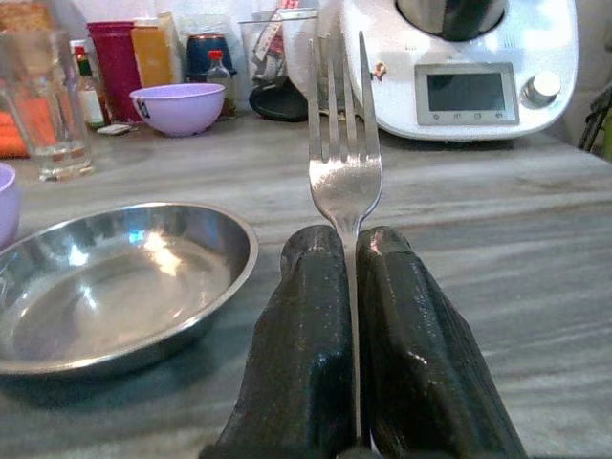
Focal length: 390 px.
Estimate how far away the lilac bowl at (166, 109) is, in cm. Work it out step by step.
True size ≈ 11.7 cm
Edge pixels: (137, 109), (220, 109)
Size in pixels = 220 − 137 = 83 px
Distance = focal length × true size ÷ size in pixels = 390 × 11.7 ÷ 83 = 55.0 cm
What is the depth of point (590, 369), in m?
0.18
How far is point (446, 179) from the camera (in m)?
0.39
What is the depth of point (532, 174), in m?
0.40
